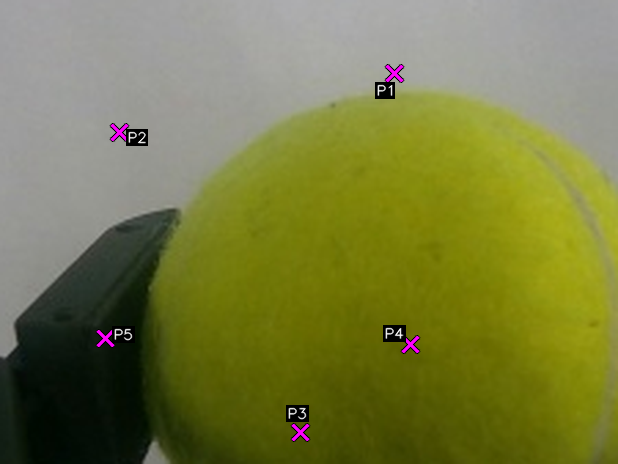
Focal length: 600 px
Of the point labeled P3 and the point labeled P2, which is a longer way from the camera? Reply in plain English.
Depth comparison of the point labeled P3 and the point labeled P2: the farther is the point labeled P2.
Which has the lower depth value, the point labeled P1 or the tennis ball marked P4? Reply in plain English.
Depth-wise, of the point labeled P1 and the tennis ball marked P4, the nearer is the tennis ball marked P4.
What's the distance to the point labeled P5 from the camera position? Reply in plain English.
The camera is separated from the point labeled P5 by 2.9 inches.
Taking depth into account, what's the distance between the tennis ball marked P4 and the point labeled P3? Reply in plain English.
Straight-line distance, the tennis ball marked P4 to the point labeled P3: 0.6 inches.
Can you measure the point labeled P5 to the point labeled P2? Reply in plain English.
In the real scene, the point labeled P5 and the point labeled P2 are separated by 4.2 inches, point to point.
